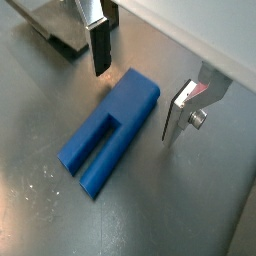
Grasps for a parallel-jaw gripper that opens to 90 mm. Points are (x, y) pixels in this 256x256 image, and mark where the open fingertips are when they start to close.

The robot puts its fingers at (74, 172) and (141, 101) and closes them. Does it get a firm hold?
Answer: No

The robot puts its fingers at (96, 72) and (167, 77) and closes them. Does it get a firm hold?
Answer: No

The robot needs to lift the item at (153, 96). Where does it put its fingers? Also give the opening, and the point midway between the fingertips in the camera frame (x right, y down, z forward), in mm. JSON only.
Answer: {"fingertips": [[92, 107], [142, 150]], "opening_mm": 62, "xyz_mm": [-9, 0, 148]}

